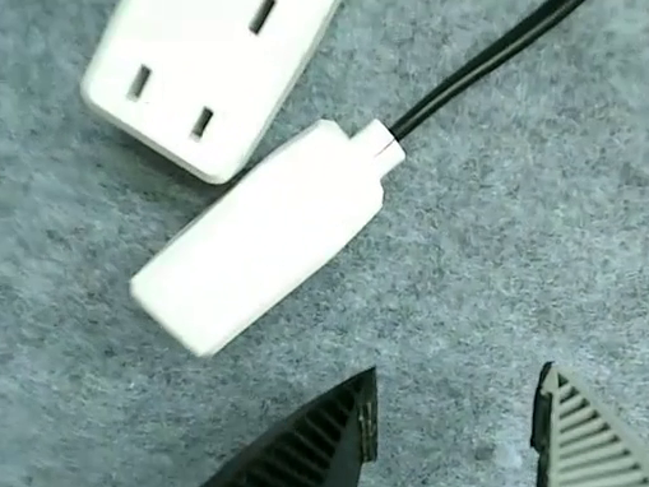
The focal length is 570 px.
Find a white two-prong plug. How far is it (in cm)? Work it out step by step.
Location: (300, 204)
Endpoints: (163, 326), (387, 130)
Apparent size = √((387 - 163)² + (326 - 130)²) = 298 px
True size ≈ 5.5 cm
Depth = focal length · true size / apparent size = 570 · 5.5 / 298 = 10.5 cm
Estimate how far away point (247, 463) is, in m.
0.098
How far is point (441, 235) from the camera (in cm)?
13.4
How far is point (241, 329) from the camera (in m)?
0.110
